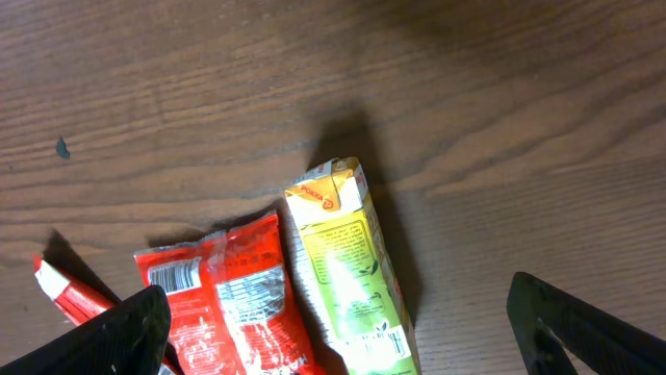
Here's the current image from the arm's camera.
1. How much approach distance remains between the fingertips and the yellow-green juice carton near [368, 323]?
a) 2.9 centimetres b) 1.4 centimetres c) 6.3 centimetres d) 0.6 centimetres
c)
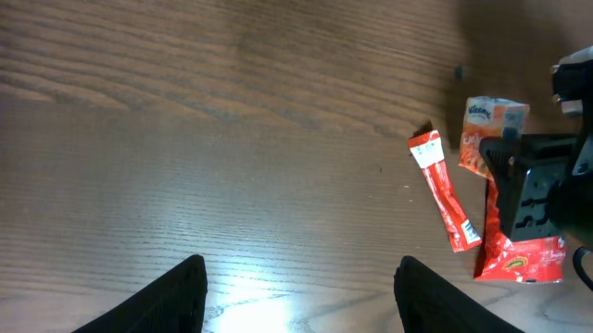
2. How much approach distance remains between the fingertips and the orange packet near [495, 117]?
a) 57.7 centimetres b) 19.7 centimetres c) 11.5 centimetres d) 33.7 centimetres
b)
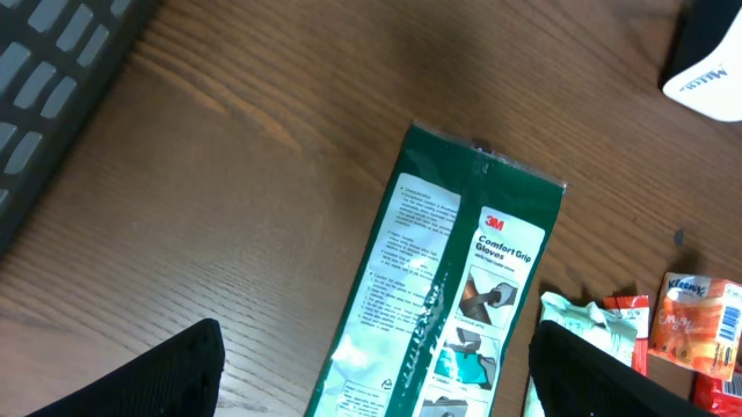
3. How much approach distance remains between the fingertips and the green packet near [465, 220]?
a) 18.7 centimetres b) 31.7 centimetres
a)
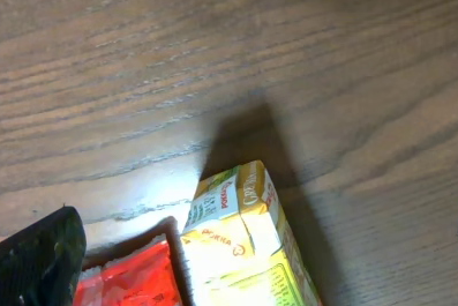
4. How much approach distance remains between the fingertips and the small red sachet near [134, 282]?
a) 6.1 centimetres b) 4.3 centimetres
a)
